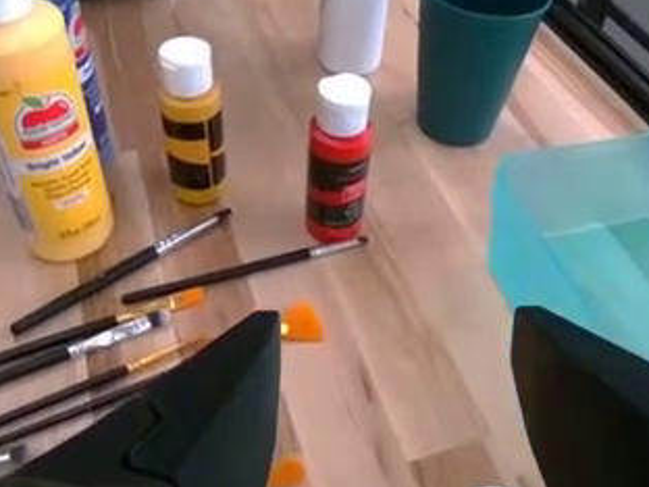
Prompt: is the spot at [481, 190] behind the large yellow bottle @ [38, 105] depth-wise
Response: yes

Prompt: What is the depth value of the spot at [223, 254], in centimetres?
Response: The depth is 38.7 cm.

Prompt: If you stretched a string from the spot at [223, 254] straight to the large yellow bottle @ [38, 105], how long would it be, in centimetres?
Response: Somewhere around 13.1 cm.

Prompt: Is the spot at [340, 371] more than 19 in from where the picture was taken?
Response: no

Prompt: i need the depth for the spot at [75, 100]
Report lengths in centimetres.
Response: About 31.8 cm from the camera.

